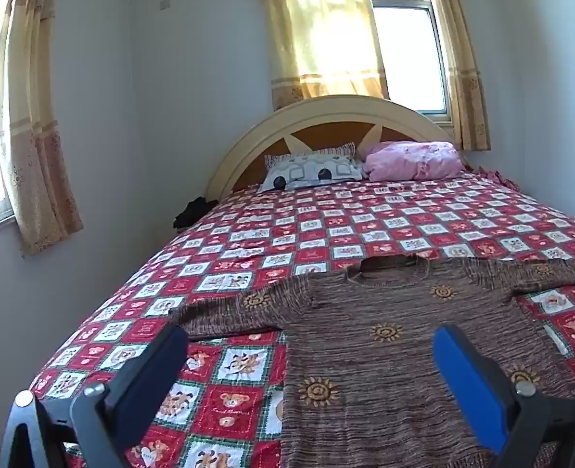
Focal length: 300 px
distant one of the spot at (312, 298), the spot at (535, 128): The spot at (535, 128)
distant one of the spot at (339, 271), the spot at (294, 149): The spot at (294, 149)
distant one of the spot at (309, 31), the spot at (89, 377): The spot at (309, 31)
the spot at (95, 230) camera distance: 1.5m
